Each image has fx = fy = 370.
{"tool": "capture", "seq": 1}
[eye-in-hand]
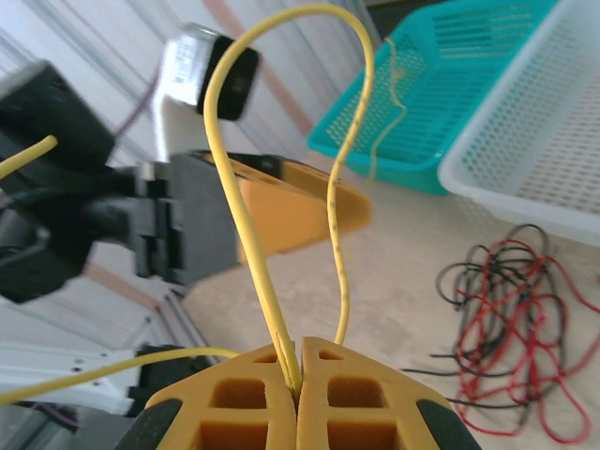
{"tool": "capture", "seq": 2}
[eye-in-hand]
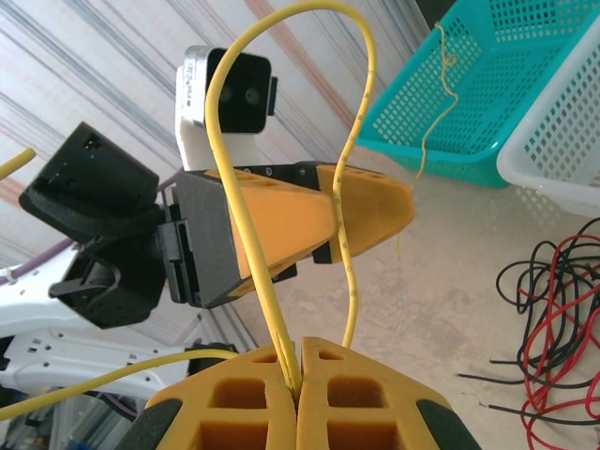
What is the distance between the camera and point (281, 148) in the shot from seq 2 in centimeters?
78.7
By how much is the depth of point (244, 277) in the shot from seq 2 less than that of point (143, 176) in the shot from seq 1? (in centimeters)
4.8
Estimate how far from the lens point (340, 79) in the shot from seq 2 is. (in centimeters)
79.9
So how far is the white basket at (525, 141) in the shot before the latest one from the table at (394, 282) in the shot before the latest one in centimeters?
25.1
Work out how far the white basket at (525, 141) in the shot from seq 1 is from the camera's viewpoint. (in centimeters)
47.6
